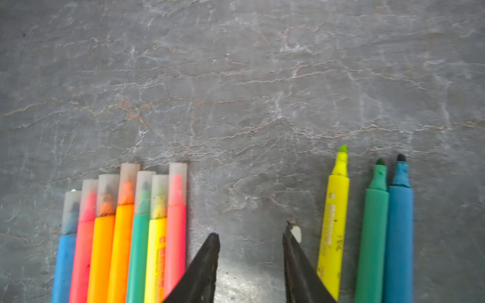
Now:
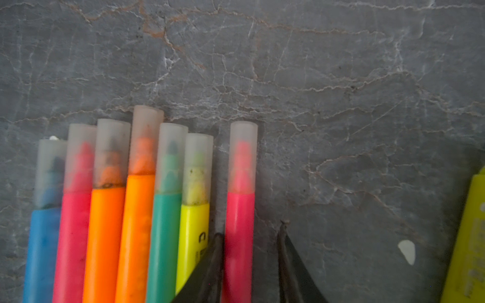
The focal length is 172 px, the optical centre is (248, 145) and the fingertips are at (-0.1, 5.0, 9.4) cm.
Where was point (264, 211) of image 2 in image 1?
[202, 219]
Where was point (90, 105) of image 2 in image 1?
[95, 167]
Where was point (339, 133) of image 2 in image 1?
[246, 161]
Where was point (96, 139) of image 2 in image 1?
[97, 187]
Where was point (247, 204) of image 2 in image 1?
[179, 213]
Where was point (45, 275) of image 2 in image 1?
[65, 279]
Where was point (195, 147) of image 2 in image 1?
[157, 183]
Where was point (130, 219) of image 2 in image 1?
[118, 233]
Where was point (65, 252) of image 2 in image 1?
[78, 261]
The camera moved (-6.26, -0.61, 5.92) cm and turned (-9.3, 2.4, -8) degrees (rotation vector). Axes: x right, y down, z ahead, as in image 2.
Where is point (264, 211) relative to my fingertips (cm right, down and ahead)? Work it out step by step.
Same point in image 1: (202, 219)
Lens distortion: small
Without the rotation = (202, 219) rotated by (9.3, -2.4, 8) degrees = (189, 181)
Disparity in x = 189 - 264 = -75 px
Pixels from centre = 189 - 248 = -59 px
Depth = (focal length * move right - pixels from centre * move ahead) / disparity = (172 * (-6.26) - (-59) * 5.92) / (-75) = (-1076.72 - (-349.28)) / (-75) = -727.44 / (-75) = 9.7 cm
Right of the camera: about 0.9 cm
Down from the camera: about 3.5 cm
From the fingertips = (right, down, depth) - fingertips = (0.9, 3.5, 9.7) - (-0.1, 5.0, 9.4) = (1.0, -1.5, 0.3) cm
Would the fingertips close on that exact spot? maybe
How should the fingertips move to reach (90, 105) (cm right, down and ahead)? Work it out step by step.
Same point in image 1: (95, 167)
Lens distortion: small, but non-square pixels can throw off triangulation
Depth: about 10.9 cm
Right of the camera: about -10.1 cm
Down from the camera: about -2.4 cm
From the fingertips = (right, down, depth) - fingertips = (-10.1, -2.4, 10.9) - (-0.1, 5.0, 9.4) = (-10.0, -7.4, 1.5) cm
Would the fingertips close on that exact spot? no
